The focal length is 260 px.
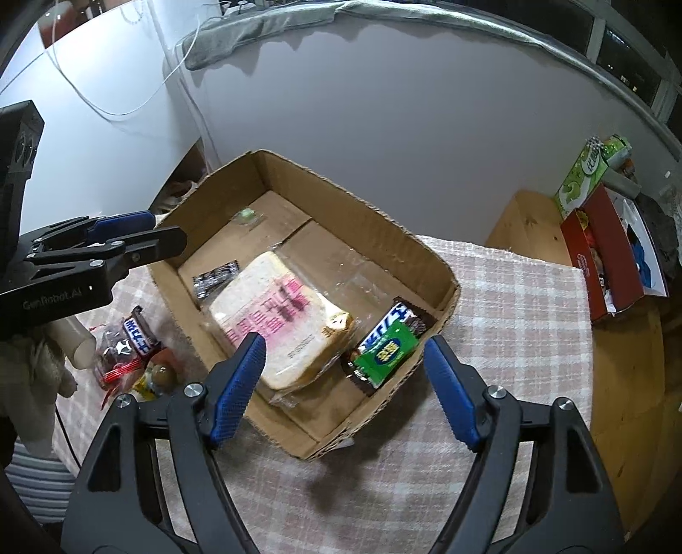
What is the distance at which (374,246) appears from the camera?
232 mm

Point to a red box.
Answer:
[608, 259]

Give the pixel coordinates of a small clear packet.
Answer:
(246, 214)

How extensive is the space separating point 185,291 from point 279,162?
167 mm

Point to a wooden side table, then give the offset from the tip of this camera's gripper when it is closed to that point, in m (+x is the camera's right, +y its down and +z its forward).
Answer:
[533,226], offset (0.501, -0.152, 0.426)

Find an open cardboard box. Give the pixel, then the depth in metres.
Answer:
[442,277], 0.189 metres

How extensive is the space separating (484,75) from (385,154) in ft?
1.102

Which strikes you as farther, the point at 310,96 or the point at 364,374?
the point at 310,96

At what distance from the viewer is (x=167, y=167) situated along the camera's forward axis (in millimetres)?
553

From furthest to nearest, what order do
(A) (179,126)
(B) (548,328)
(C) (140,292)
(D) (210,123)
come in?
1. (D) (210,123)
2. (A) (179,126)
3. (C) (140,292)
4. (B) (548,328)

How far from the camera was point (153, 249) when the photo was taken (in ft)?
0.381

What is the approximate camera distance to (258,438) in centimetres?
18.2

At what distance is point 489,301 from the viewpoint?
22.5cm

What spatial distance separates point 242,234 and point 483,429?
0.911 feet

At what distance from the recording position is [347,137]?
0.609 meters

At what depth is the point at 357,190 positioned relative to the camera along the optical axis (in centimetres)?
76.8

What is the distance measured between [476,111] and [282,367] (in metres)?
0.622

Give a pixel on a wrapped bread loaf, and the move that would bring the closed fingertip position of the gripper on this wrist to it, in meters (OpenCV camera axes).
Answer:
(272, 324), offset (-0.053, 0.004, 0.058)

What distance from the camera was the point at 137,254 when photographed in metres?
0.107

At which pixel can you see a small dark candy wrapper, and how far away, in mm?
(215, 275), 237 mm

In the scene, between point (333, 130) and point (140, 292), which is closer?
point (140, 292)

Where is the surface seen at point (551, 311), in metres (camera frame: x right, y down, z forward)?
(0.221, 0.045, 0.211)

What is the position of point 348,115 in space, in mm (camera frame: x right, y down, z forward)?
(14, -368, 549)
